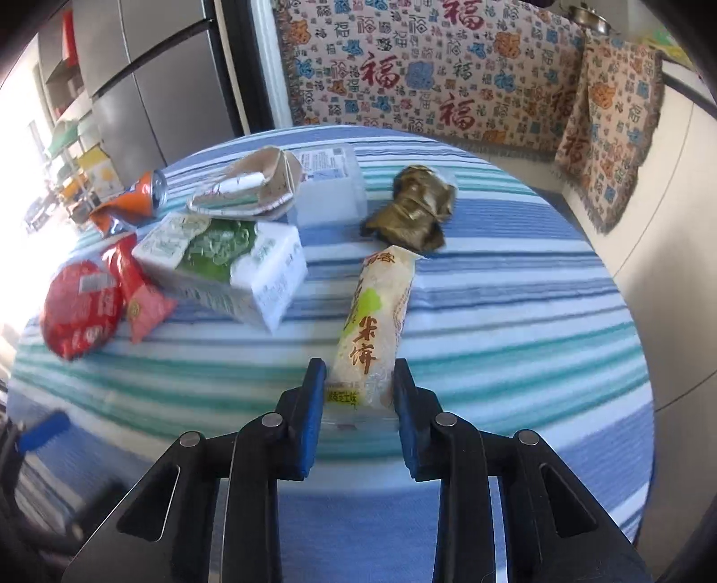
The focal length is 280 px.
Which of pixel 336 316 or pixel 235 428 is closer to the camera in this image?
pixel 235 428

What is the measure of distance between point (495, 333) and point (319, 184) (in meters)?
0.149

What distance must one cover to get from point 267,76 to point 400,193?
811 millimetres

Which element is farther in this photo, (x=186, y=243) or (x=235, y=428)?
(x=186, y=243)

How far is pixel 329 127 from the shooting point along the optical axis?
13.55 inches

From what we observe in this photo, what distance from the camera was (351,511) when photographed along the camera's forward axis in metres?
0.091

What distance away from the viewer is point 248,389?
127mm

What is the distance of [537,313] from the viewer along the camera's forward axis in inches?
5.68

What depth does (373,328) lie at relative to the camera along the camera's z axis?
11.6 centimetres

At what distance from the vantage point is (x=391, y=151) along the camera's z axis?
0.915ft

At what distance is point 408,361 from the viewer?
13.3 cm

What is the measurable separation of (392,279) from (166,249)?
0.136 m

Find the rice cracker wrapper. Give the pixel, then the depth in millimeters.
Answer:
(374, 332), 115 millimeters

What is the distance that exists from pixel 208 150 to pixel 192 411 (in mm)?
394

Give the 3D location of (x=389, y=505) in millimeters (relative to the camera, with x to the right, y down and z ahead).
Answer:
(14, 89, 92)

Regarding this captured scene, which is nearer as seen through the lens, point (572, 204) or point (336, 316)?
point (336, 316)

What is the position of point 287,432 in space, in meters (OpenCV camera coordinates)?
(-0.020, 0.041, 0.074)

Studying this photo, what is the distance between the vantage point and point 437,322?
0.146 meters
